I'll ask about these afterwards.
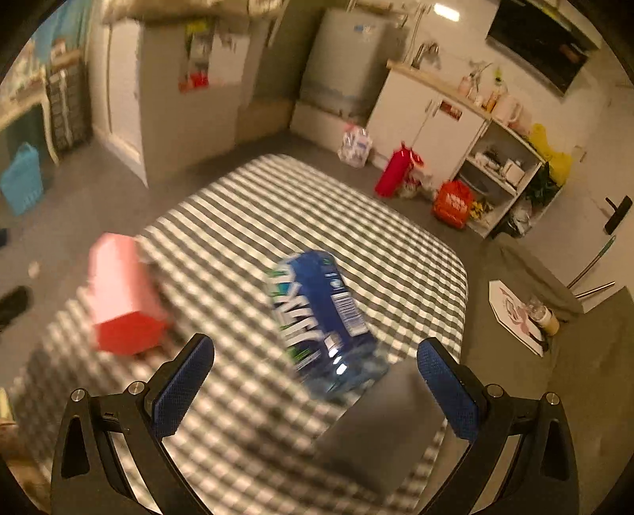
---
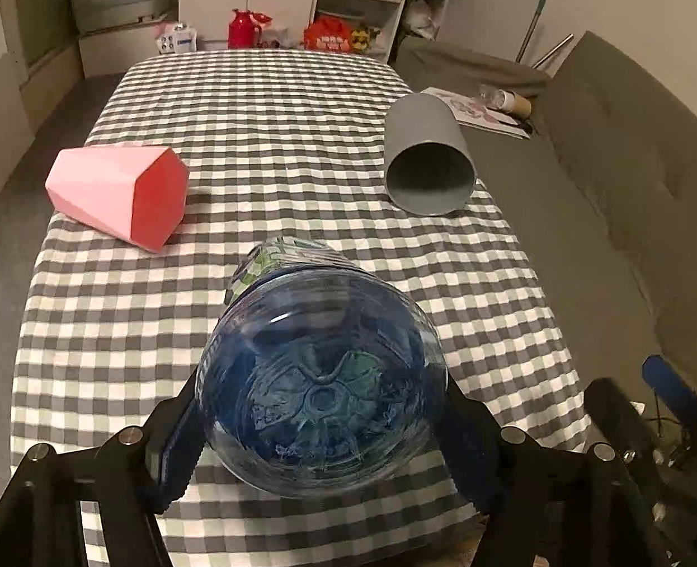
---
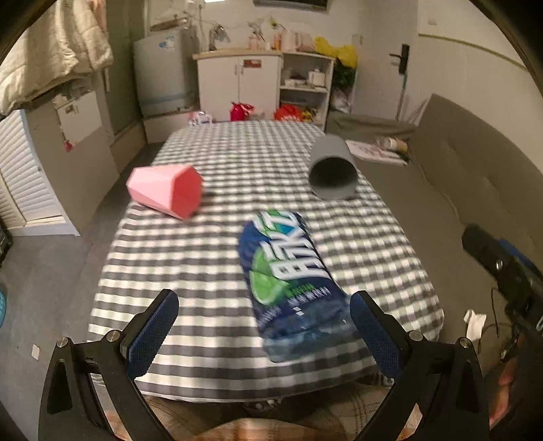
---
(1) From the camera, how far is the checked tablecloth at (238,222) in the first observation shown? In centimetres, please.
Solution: From the lens, the checked tablecloth at (238,222) in the first observation shown is about 28.7 cm away.
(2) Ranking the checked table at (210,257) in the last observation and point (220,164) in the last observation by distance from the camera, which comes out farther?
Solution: Seen from the camera, of the checked table at (210,257) in the last observation and point (220,164) in the last observation the further one is point (220,164) in the last observation.
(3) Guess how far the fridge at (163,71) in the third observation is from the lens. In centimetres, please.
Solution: Along the camera's viewing axis, the fridge at (163,71) in the third observation is 122.5 cm out.
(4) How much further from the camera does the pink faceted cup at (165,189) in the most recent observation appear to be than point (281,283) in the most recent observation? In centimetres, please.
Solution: The pink faceted cup at (165,189) in the most recent observation is farther from the camera than point (281,283) in the most recent observation by 8.9 cm.
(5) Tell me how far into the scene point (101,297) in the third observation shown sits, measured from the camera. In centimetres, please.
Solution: From where the picture was taken, point (101,297) in the third observation shown is about 17.3 cm away.
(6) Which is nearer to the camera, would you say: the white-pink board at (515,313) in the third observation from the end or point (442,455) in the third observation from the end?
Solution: Comparing the white-pink board at (515,313) in the third observation from the end with point (442,455) in the third observation from the end, the nearer to the camera is point (442,455) in the third observation from the end.
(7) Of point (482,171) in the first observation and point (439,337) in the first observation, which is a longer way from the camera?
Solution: Comparing how far point (482,171) in the first observation and point (439,337) in the first observation are from the camera, the farther is point (482,171) in the first observation.
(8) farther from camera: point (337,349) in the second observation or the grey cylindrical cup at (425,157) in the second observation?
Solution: Of point (337,349) in the second observation and the grey cylindrical cup at (425,157) in the second observation, the one sitting further away is the grey cylindrical cup at (425,157) in the second observation.
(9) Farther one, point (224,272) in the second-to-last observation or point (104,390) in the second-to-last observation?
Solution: Looking at point (224,272) in the second-to-last observation and point (104,390) in the second-to-last observation, the one further back is point (224,272) in the second-to-last observation.
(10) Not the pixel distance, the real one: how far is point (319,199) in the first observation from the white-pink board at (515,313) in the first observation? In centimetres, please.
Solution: Going straight from point (319,199) in the first observation to the white-pink board at (515,313) in the first observation covers 81.1 cm.
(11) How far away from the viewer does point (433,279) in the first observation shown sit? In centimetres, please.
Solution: From where the picture was taken, point (433,279) in the first observation shown is about 31.8 cm away.
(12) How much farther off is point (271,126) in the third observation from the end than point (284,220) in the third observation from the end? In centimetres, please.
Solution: The front-to-back separation from point (284,220) in the third observation from the end back to point (271,126) in the third observation from the end is 129.0 cm.
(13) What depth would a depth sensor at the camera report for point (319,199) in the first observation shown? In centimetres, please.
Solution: Point (319,199) in the first observation shown sits 35.7 cm from the camera.
